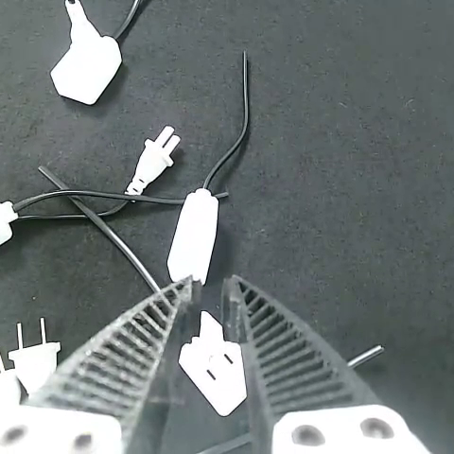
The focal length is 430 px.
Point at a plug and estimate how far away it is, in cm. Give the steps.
Position in the image: (81, 75)
Endpoints: (69, 49), (121, 60)
Size in pixels = sqrt((121 - 69)**2 + (60 - 49)**2) = 53 px
True size ~ 3.7 cm
Distance = focal length * true size / size in pixels = 430 * 3.7 / 53 = 30.0 cm
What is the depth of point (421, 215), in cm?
26.9
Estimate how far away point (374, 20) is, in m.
0.330
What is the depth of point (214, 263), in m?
0.258
